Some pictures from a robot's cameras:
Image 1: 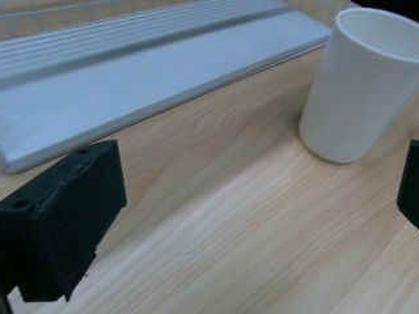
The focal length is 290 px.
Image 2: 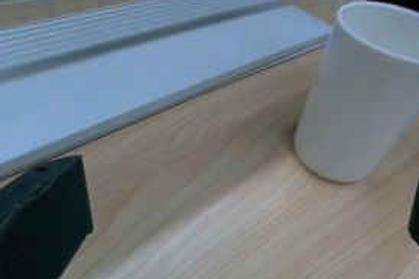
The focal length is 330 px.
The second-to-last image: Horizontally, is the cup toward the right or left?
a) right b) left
a
